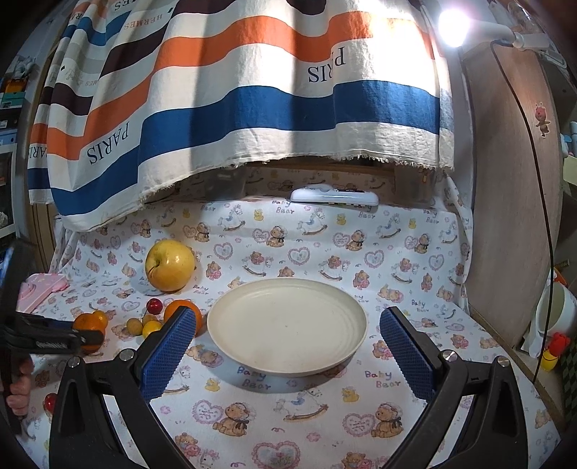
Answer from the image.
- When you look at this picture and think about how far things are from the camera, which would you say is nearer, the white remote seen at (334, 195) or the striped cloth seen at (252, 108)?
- the striped cloth
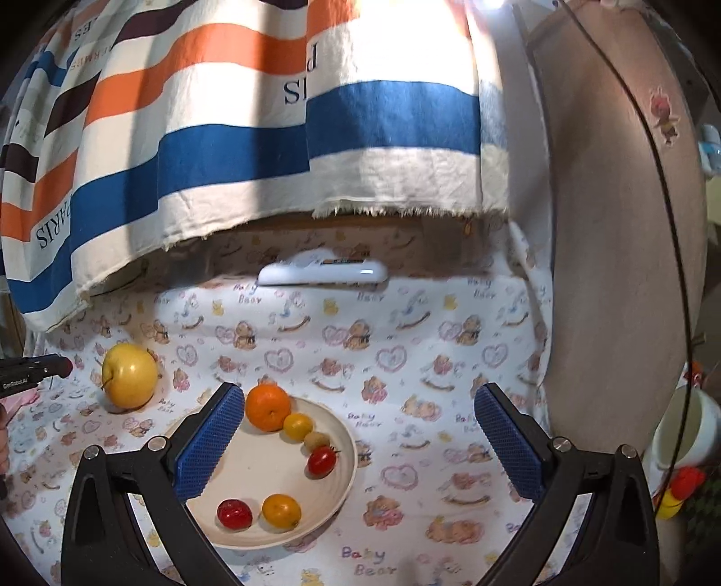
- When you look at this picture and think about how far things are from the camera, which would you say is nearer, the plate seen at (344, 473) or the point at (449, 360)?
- the plate seen at (344, 473)
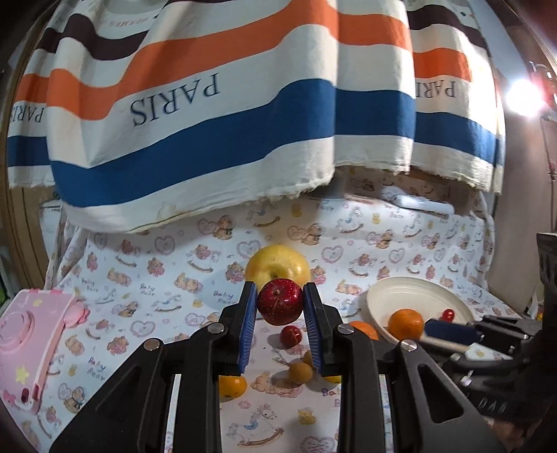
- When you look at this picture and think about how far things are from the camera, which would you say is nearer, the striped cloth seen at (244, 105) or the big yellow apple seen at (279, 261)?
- the striped cloth
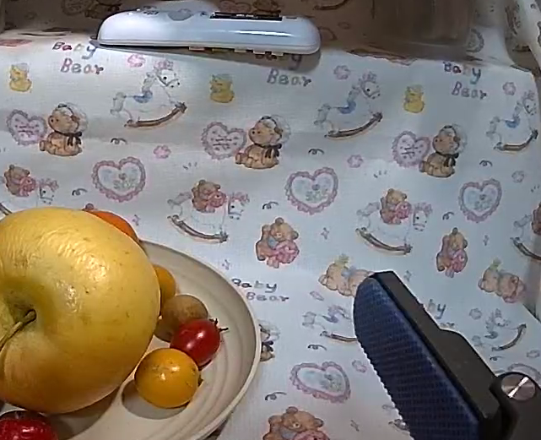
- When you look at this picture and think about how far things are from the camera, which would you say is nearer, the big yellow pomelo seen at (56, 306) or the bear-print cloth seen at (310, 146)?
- the big yellow pomelo
